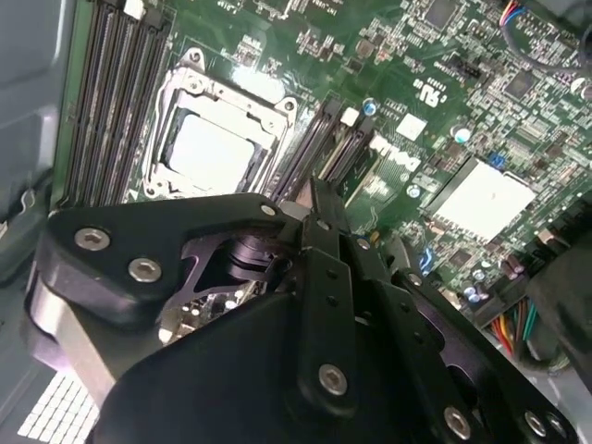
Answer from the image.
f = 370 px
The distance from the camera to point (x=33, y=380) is 229 millimeters.
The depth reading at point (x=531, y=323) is 238 millimeters.
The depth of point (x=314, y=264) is 94 millimeters.
